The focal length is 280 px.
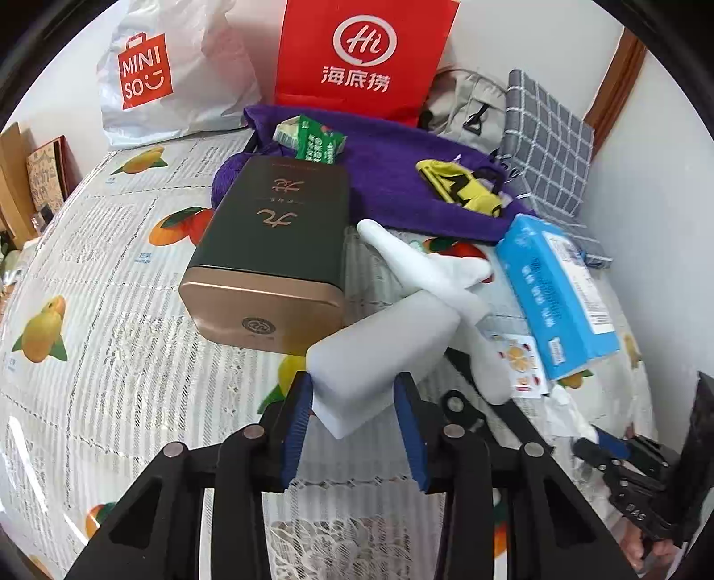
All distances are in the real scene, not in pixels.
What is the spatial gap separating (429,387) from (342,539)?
0.369 feet

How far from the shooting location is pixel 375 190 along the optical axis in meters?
0.214

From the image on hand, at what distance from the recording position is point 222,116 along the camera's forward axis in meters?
0.267

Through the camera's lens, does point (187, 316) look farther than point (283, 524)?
Yes

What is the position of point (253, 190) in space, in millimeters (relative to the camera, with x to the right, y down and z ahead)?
(-59, -71, 145)

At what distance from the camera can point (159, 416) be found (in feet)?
0.401

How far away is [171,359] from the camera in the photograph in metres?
0.142

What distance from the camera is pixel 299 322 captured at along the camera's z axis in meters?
0.131

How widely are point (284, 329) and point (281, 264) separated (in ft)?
0.111

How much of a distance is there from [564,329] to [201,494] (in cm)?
25.8

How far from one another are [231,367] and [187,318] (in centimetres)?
4.8

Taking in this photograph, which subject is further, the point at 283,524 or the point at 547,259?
the point at 547,259

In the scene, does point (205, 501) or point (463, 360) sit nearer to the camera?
point (205, 501)

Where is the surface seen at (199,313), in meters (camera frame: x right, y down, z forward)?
(-0.078, 0.002, 0.124)

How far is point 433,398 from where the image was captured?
0.554 feet

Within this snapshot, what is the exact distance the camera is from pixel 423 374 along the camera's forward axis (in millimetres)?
154

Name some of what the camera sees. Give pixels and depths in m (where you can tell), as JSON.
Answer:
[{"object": "purple cloth", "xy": [401, 178], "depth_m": 0.298}, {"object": "white foam block", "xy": [383, 352], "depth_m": 0.120}, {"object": "green packet", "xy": [319, 143], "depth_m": 0.254}, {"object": "white glove", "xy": [437, 276]}]

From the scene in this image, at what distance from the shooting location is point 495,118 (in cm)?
32.7
